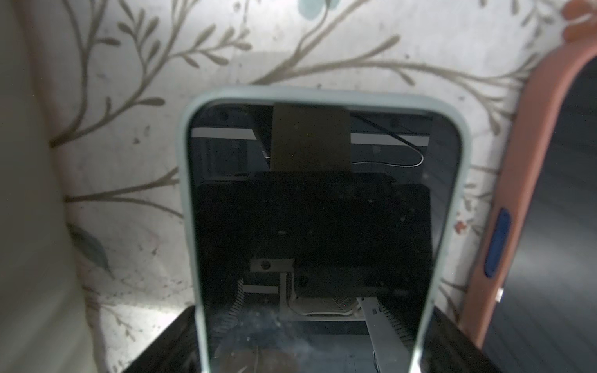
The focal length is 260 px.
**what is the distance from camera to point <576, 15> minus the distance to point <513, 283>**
Around -20 mm, I think.

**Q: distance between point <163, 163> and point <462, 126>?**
Roughly 87 mm.

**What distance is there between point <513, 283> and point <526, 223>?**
My estimate is 19 mm.

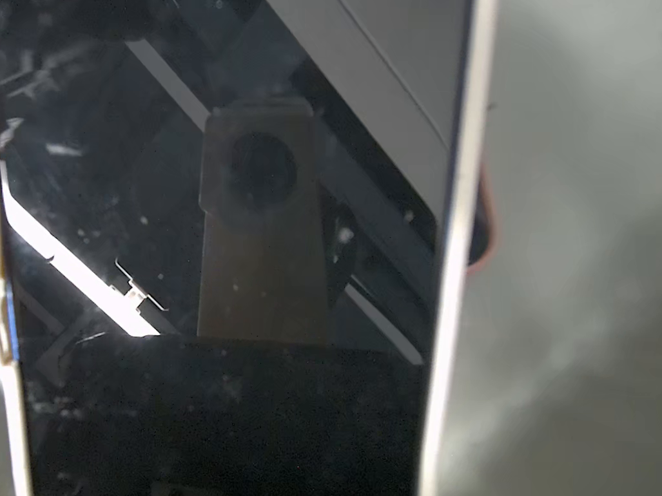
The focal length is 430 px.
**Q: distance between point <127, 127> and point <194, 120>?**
Roughly 11 mm.

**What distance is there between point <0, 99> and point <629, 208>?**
My estimate is 211 mm.

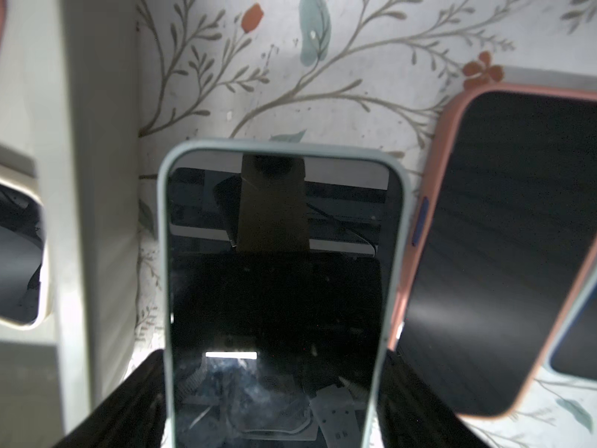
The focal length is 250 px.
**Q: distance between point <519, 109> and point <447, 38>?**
Roughly 37 mm.

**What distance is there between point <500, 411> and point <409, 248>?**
My estimate is 104 mm.

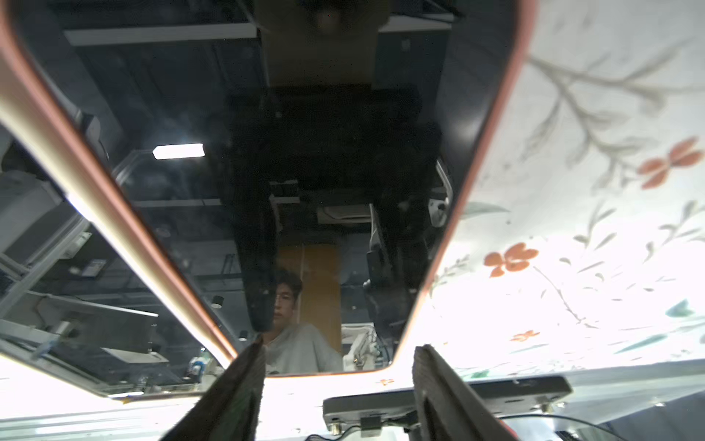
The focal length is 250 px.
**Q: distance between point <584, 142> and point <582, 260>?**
Roughly 56 mm.

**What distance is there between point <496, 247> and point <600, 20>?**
My estimate is 60 mm.

